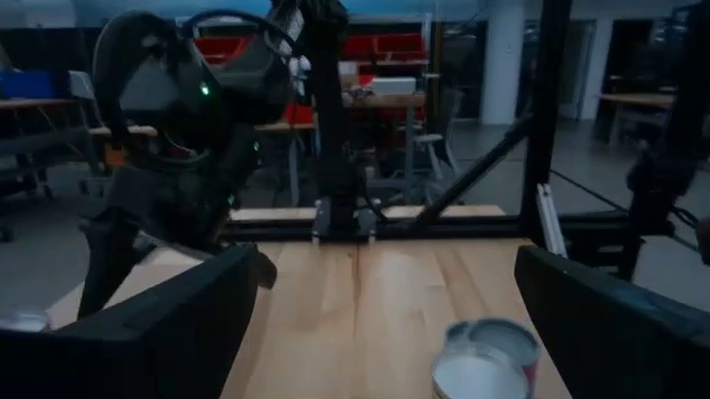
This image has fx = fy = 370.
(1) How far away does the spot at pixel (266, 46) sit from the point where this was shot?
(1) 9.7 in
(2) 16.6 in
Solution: (2) 16.6 in
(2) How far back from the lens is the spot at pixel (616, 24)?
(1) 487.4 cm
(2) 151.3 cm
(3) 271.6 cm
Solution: (1) 487.4 cm
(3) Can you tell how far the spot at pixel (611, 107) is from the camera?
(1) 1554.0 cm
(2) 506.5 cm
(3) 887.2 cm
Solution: (2) 506.5 cm
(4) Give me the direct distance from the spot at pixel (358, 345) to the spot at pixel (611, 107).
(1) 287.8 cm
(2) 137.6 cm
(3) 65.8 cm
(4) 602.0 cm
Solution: (4) 602.0 cm
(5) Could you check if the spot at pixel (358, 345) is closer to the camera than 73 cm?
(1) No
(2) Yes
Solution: (2) Yes
